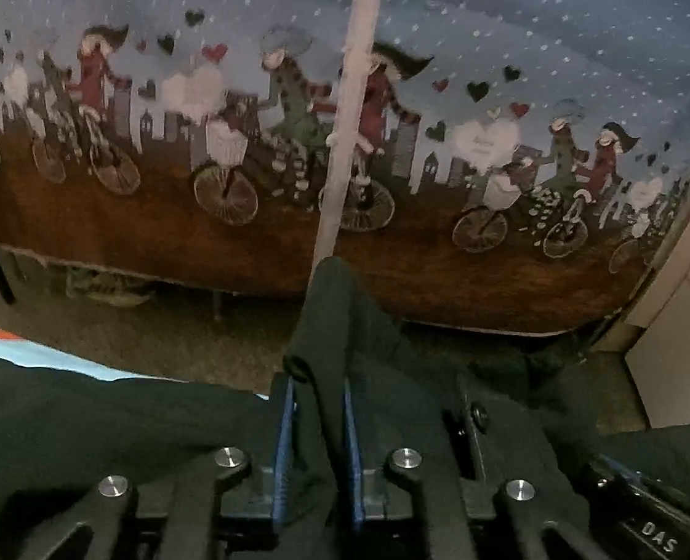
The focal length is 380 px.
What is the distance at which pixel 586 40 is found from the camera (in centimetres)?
34.5

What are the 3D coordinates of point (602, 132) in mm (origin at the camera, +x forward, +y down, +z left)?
(447, -224, -396)

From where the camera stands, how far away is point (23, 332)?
2.022ft

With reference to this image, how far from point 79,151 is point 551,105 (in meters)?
0.677

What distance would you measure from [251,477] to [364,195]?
431mm

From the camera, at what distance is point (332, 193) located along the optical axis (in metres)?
0.466

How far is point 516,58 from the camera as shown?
1.210 ft

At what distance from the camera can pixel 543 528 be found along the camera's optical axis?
54 millimetres

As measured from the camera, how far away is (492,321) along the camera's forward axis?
72.3 cm

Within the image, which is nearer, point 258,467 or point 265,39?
point 258,467

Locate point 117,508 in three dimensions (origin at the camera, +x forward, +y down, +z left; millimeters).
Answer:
(54, 45, 43)

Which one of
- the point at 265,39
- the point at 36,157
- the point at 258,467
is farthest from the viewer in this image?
the point at 36,157

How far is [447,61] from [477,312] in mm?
478

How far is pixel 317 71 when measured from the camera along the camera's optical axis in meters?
0.333

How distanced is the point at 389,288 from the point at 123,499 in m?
0.565

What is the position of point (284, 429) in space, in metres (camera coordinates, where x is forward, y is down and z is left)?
(0.089, 0.037, 0.015)

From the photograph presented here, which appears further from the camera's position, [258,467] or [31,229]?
[31,229]

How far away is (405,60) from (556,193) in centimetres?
33.6

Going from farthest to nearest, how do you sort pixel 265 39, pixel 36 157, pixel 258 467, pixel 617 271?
pixel 617 271, pixel 36 157, pixel 265 39, pixel 258 467

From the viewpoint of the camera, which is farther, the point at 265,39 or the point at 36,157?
the point at 36,157

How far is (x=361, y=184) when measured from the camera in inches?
18.11

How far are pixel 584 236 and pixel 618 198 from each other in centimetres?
10.0

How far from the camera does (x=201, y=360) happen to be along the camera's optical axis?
2.159ft
